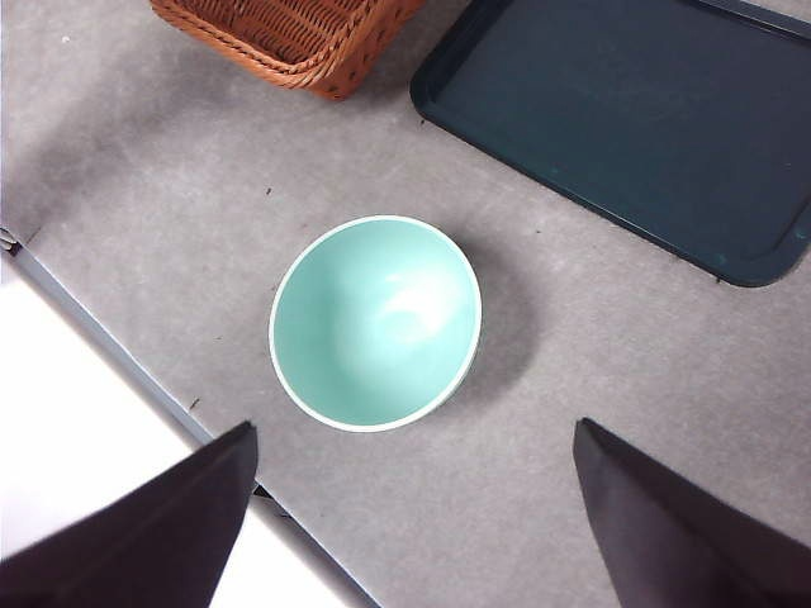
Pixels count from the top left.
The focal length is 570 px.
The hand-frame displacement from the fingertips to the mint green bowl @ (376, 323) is 0.025 metres to the left, 0.070 metres down and 0.226 metres forward.
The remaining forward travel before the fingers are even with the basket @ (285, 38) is 0.392 metres.
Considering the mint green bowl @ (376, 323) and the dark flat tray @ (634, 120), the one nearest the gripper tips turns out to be the mint green bowl.
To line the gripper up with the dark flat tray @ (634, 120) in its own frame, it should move 0.135 metres to the right and 0.048 metres up.
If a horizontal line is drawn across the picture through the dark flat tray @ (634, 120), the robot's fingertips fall below it.
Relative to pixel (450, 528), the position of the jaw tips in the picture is higher.
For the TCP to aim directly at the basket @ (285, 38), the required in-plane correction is 0.102 metres to the left and 0.102 metres up.
